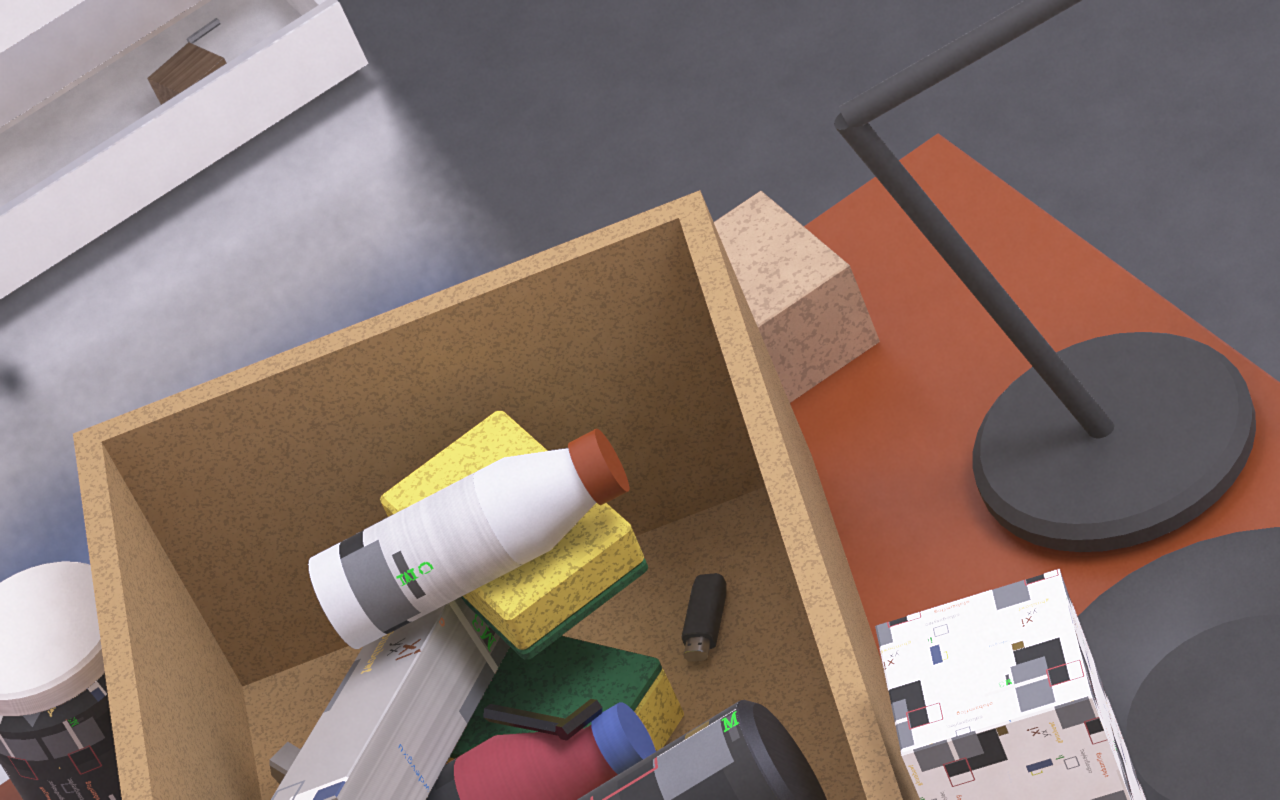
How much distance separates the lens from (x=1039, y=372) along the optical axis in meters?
1.903

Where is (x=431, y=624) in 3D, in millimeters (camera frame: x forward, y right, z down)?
(1859, -90, 97)

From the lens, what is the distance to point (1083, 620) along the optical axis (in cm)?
186.2

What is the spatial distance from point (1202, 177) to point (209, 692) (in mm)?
1417

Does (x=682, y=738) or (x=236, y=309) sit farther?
(x=236, y=309)

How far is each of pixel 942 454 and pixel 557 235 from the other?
4.647ft

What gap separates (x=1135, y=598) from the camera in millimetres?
1863

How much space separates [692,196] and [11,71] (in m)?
1.728

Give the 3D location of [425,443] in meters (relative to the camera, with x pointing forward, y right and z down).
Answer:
(1.947, -0.097, 0.020)

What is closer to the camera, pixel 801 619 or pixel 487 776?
pixel 487 776

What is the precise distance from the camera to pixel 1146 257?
3140mm

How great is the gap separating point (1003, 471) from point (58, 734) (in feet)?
1.434

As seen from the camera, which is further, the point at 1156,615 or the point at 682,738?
the point at 1156,615

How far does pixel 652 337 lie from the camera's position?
1.933 meters

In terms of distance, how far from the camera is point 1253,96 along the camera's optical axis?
3.228 m

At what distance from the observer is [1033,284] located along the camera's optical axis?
80.55 inches

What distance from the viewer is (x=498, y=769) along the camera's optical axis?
1801mm
